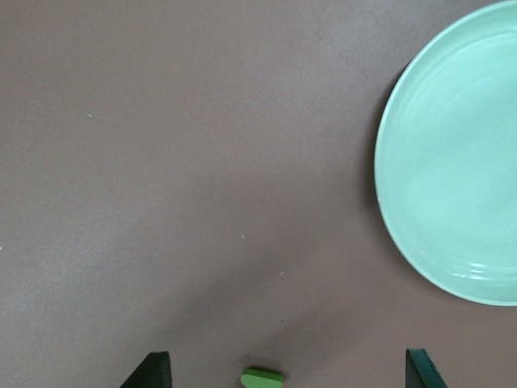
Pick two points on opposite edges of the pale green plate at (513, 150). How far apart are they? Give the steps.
Actual span ≈ 19.7 cm
Opposite edges: (507, 0), (507, 306)
Span in the image = 306 - 0 = 306 px
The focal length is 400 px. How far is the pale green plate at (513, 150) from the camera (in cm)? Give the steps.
Depth = focal length * actual span / span in the image = 400 * 19.7 / 306 = 25.8 cm
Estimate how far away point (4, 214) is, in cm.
28.2
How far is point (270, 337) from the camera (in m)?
0.304
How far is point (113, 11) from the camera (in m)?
0.258
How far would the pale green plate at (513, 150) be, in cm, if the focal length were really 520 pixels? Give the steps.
Depth = focal length * actual span / span in the image = 520 * 19.7 / 306 = 33.5 cm
